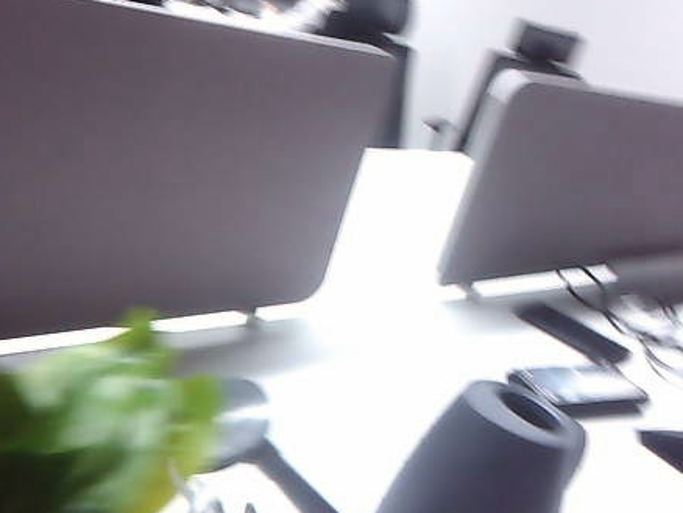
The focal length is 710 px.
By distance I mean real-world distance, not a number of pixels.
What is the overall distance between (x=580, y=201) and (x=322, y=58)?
598mm

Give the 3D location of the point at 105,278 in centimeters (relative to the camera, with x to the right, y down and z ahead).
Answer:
(-23.3, 2.2, 68.6)

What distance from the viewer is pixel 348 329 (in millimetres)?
913

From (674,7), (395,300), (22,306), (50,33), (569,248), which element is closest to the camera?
(50,33)

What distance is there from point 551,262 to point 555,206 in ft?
0.377

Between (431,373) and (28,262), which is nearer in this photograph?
(28,262)

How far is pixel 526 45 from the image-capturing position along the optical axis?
320.3cm

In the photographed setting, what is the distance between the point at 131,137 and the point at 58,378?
42.7 centimetres

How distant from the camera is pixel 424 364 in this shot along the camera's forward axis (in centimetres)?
87.8

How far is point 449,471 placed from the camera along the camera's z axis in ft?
1.462

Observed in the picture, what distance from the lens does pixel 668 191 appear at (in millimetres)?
1311

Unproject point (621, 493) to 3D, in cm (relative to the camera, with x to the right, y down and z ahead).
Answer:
(27.9, 23.7, 73.4)

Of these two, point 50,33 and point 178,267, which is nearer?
point 50,33

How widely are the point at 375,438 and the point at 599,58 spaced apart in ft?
9.376

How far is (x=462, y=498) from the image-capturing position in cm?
43.9

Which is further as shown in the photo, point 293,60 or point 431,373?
point 431,373

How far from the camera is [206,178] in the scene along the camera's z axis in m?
0.703

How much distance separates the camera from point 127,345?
0.261 meters

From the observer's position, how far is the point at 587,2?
320.0 cm

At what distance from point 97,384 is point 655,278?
1.366 m

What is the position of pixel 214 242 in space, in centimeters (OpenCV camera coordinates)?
(-13.6, -1.5, 74.7)

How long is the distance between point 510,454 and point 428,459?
0.174 ft

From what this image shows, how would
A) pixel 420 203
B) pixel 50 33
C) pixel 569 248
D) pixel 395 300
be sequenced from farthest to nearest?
pixel 420 203
pixel 569 248
pixel 395 300
pixel 50 33
